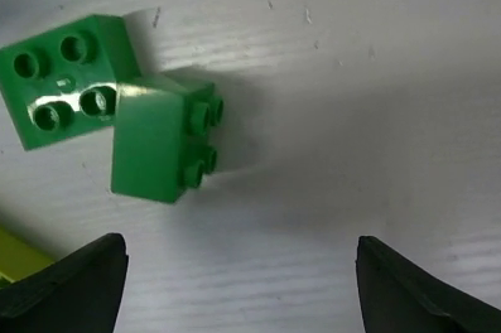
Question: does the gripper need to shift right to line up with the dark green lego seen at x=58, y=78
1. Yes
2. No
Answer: 2. No

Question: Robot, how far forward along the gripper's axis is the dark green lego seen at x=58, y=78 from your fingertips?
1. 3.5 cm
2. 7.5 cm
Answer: 1. 3.5 cm

